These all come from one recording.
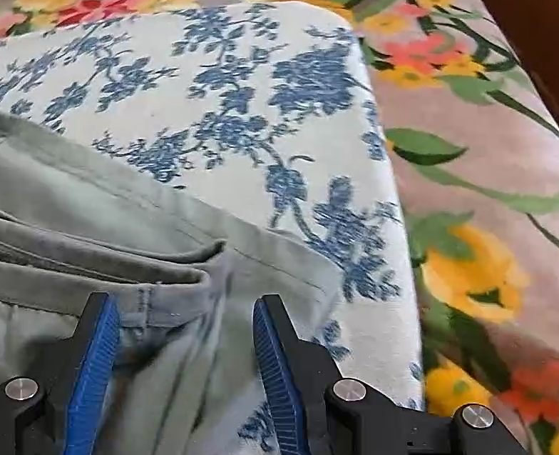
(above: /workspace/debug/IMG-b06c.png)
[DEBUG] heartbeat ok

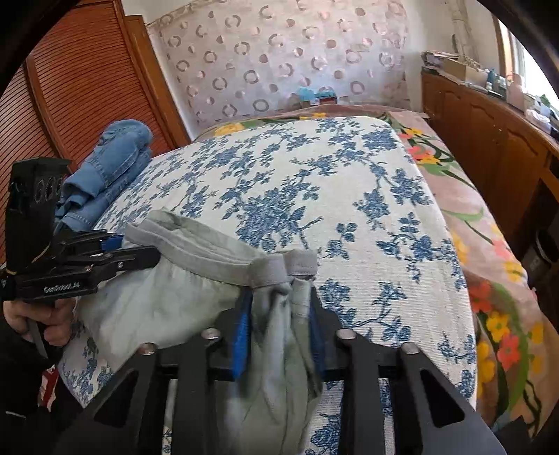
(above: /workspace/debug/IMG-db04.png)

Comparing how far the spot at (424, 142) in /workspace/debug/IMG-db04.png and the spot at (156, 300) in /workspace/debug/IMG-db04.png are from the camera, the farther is the spot at (424, 142) in /workspace/debug/IMG-db04.png.
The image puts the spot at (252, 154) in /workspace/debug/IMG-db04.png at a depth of 29.2 cm.
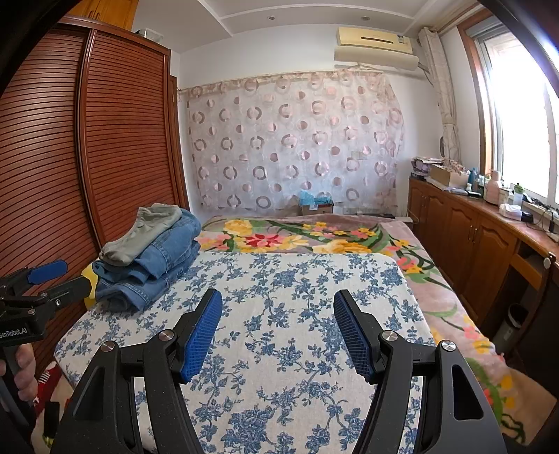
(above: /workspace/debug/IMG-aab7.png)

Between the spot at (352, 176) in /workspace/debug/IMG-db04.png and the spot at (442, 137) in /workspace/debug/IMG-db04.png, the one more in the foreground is the spot at (352, 176) in /workspace/debug/IMG-db04.png.
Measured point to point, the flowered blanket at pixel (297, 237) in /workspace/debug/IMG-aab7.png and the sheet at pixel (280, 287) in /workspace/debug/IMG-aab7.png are 83.7 cm apart.
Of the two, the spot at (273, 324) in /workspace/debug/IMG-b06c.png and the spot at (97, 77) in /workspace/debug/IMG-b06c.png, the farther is the spot at (97, 77) in /workspace/debug/IMG-b06c.png.
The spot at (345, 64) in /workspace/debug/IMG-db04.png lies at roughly 131.4 cm from the camera.
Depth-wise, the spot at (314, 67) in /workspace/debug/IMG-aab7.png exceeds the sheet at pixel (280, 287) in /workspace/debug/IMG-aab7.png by 113.8 cm.
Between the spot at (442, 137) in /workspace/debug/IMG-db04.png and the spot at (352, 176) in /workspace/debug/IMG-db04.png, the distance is 173.9 cm.
